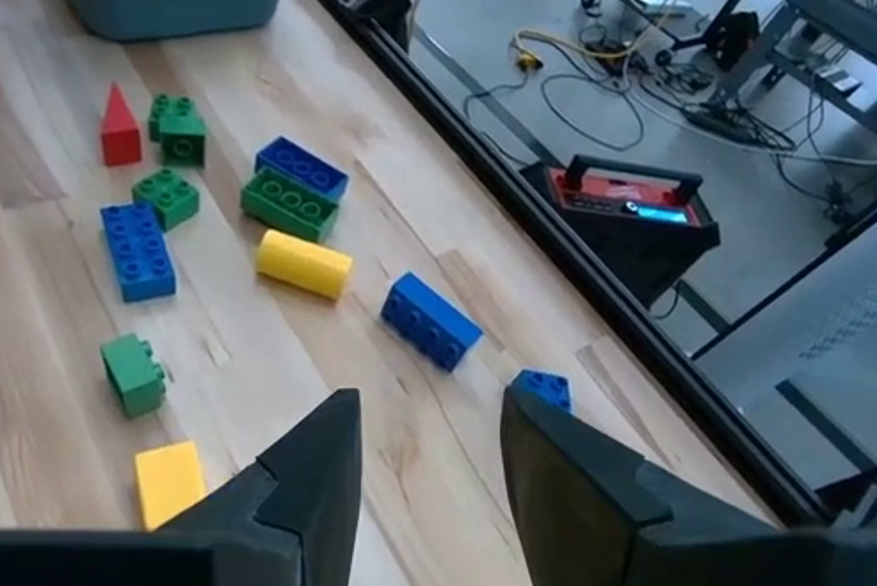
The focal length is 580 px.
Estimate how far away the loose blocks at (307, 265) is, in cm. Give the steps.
Actual size ≈ 6.5 cm
Edge pixels: (256, 247), (349, 281)
Size in pixels = √((349 − 256)² + (281 − 247)²) = 99 px
Distance from the camera = focal length × actual size / size in pixels = 580 × 6.5 / 99 = 38.1 cm
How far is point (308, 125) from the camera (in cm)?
50.3
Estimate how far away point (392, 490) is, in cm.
33.0
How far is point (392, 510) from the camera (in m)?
0.323
